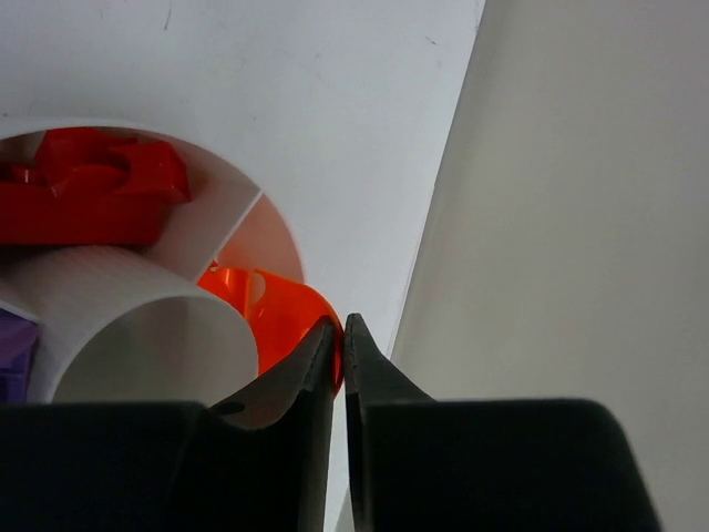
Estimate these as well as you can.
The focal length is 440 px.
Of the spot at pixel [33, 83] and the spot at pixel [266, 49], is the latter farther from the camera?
Yes
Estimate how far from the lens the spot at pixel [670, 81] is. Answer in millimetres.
340
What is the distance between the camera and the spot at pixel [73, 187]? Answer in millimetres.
136
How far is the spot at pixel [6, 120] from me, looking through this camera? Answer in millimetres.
167
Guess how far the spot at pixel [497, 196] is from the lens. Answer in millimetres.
415
